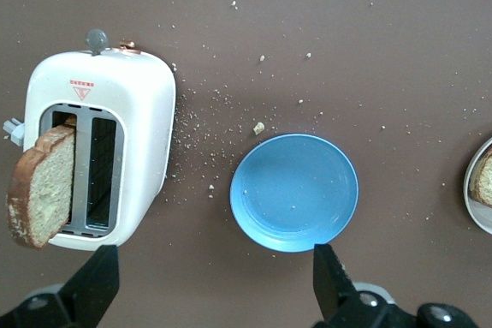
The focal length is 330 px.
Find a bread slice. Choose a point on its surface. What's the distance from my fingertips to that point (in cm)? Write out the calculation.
Where the fingertips would meet: at (217, 251), depth ≈ 16.4 cm
Bread slice: at (40, 190), depth ≈ 30.1 cm
Ahead = object depth - fingertip depth = 30.1 - 16.4 = 13.7 cm
Right of the fingertips ≈ -17.1 cm
Down from the fingertips ≈ -0.3 cm
Distance = sqrt(ahead^2 + right^2 + down^2) = sqrt(13.7^2 + (-17.1)^2 + (-0.3)^2) = 21.9 cm
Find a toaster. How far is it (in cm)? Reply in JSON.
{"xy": [118, 92], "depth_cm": 33.1}
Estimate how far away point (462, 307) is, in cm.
58.9
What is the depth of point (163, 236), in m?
0.550
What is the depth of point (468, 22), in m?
0.475
